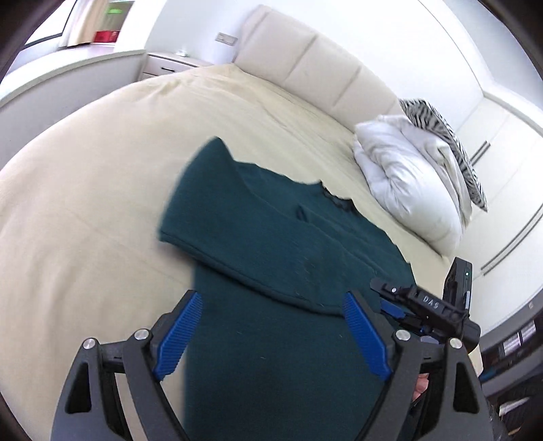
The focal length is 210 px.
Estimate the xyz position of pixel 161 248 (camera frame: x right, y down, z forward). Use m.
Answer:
(-0.088, 0.011, 0.149)

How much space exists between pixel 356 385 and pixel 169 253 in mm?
212

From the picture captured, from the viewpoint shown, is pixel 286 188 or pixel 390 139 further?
pixel 390 139

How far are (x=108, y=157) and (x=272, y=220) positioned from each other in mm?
204

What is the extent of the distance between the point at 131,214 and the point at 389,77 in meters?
1.950

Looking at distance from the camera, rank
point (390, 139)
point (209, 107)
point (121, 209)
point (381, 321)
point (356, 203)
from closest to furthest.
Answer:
point (381, 321) < point (121, 209) < point (209, 107) < point (356, 203) < point (390, 139)

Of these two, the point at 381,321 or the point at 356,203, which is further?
the point at 356,203

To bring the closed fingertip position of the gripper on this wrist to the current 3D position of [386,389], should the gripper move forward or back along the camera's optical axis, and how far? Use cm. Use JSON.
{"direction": "back", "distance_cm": 8.6}

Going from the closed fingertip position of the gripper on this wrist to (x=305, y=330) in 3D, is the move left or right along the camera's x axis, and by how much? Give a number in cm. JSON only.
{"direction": "right", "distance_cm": 3.0}

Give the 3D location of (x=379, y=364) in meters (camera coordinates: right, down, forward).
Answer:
(0.041, 0.049, 0.060)

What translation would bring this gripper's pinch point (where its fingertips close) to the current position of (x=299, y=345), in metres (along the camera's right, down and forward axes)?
(0.022, 0.056, 0.024)

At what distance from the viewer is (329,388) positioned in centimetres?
14.0

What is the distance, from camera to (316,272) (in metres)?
0.220

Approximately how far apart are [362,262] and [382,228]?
8.62 inches

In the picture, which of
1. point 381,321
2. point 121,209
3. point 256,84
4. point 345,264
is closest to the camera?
point 381,321

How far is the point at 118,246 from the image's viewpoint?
128mm

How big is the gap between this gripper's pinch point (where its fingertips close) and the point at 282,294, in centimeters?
5.0

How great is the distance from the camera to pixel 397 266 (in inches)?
14.50

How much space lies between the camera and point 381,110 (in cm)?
126.6

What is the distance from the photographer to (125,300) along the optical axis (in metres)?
0.110

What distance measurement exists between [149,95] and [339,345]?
501 mm

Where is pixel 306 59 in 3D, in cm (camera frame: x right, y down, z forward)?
(24.2, -122.6, 105.5)

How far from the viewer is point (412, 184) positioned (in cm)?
49.7

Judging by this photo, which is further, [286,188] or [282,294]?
[286,188]

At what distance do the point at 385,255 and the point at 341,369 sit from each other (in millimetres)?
266

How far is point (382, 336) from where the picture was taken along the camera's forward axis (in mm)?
69

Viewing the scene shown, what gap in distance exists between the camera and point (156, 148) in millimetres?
214
